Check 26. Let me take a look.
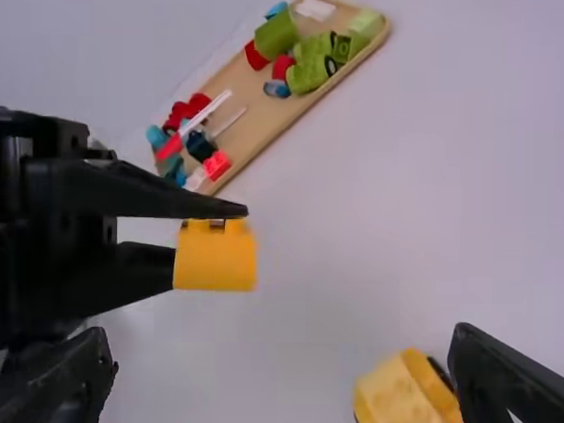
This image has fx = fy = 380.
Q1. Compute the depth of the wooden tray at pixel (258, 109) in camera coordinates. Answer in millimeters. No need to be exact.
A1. It's 537 mm away.

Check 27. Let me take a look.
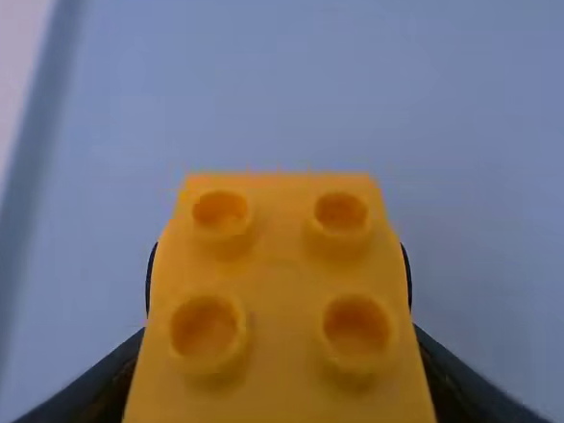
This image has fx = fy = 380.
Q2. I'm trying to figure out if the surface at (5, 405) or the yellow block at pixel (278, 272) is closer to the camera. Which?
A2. The yellow block at pixel (278, 272), it seems.

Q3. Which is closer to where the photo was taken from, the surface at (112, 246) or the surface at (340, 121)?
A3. The surface at (112, 246) is the nearer one.

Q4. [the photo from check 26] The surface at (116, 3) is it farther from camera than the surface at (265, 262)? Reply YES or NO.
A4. YES.

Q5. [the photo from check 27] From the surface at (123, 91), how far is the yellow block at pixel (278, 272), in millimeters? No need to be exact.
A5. roughly 121 mm

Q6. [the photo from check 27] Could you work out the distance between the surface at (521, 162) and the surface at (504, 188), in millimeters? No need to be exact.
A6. I'd say 15 mm.

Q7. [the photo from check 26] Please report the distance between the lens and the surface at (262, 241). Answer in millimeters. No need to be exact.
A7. 397 mm, roughly.

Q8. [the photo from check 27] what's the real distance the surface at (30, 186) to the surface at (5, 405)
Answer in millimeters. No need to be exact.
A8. 74 mm or so.

